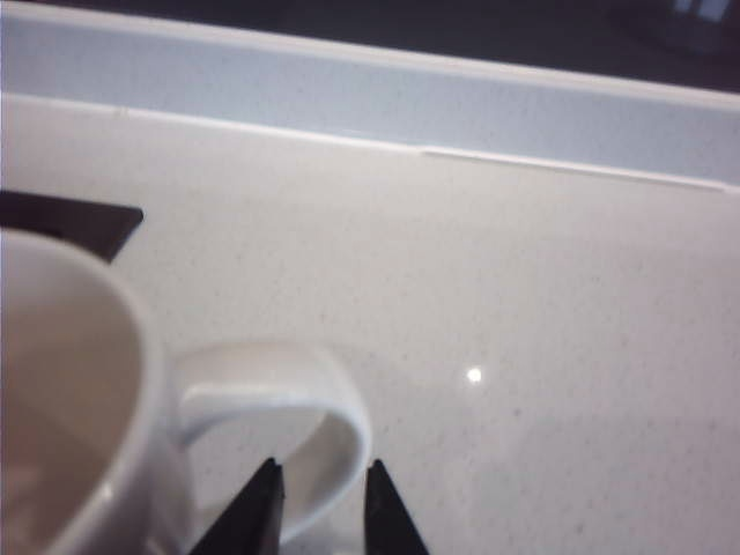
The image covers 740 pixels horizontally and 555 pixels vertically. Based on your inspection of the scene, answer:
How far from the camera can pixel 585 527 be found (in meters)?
0.16

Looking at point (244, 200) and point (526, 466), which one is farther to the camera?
point (244, 200)

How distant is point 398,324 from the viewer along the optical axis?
0.22 meters

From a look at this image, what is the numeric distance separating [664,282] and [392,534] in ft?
0.76

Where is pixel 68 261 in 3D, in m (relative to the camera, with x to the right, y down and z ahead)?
(-0.055, -0.003, 0.095)

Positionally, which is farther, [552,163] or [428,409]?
[552,163]

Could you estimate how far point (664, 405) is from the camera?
0.20 m

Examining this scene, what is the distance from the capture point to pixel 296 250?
0.25 m

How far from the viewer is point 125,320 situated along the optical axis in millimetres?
94

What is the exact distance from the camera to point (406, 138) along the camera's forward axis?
0.34 metres

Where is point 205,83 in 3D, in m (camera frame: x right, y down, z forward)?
(-0.106, -0.119, 0.327)

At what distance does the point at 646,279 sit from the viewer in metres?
0.26

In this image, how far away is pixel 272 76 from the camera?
32.0 centimetres

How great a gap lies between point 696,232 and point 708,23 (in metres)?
0.12

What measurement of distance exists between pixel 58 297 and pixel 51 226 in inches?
6.74

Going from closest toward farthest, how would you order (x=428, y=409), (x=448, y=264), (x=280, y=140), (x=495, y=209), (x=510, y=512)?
(x=510, y=512) < (x=428, y=409) < (x=448, y=264) < (x=495, y=209) < (x=280, y=140)

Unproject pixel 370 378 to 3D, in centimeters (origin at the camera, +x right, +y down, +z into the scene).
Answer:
(-0.2, 3.8, 19.5)

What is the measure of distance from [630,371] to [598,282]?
0.06 m

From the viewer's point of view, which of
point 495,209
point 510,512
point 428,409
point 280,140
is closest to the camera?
point 510,512

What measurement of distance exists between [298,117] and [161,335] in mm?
187

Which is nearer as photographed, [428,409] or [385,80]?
[428,409]

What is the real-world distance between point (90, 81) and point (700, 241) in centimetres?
37.4

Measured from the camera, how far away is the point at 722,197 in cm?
33.6
